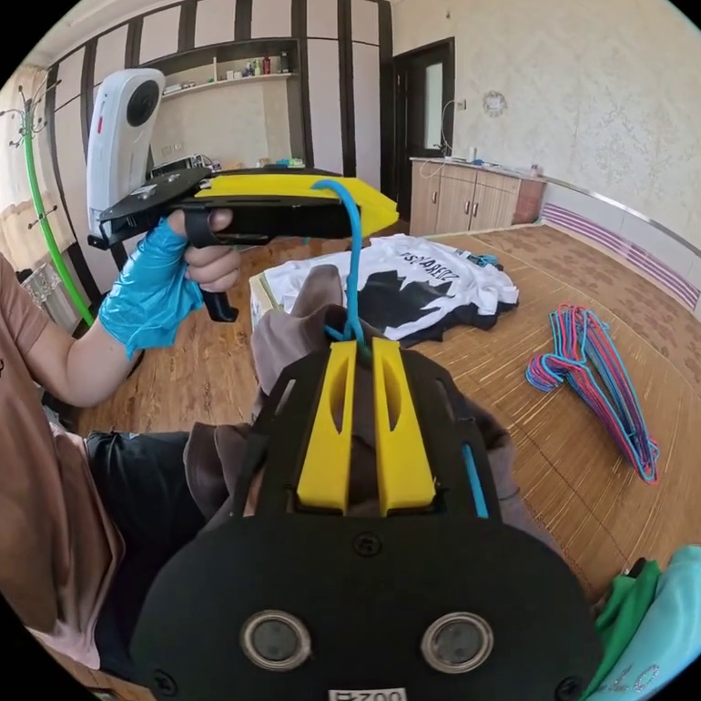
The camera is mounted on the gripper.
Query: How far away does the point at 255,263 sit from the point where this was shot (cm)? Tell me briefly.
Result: From where the picture was taken, the point at 255,263 is about 269.1 centimeters away.
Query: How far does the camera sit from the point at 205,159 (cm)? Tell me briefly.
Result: Seen from the camera, the point at 205,159 lies at a depth of 248.8 centimeters.
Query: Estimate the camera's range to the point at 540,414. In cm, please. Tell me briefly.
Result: From where the picture was taken, the point at 540,414 is about 44.2 centimeters away.
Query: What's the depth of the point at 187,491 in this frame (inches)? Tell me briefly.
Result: The distance from the camera to the point at 187,491 is 12.9 inches.
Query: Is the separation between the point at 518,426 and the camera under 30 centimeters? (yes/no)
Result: no
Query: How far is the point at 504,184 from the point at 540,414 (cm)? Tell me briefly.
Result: Between the point at 504,184 and the point at 540,414, the distance is 191.2 centimeters.
